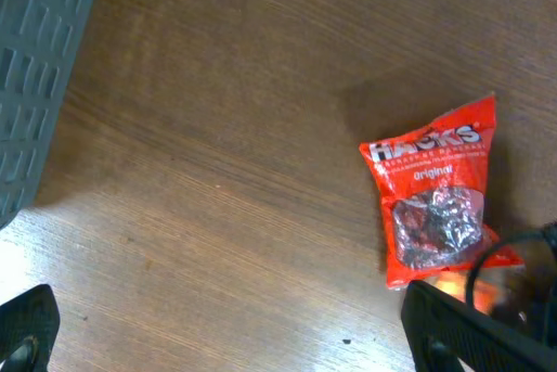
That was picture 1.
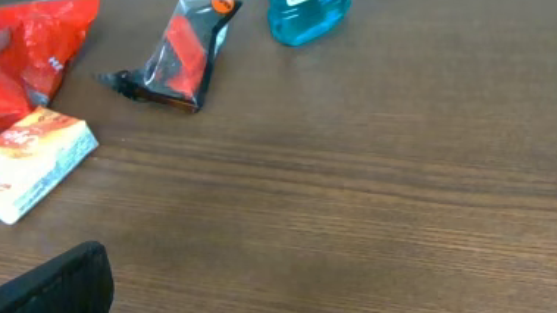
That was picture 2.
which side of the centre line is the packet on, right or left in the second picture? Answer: left
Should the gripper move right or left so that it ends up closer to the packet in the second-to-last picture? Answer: right
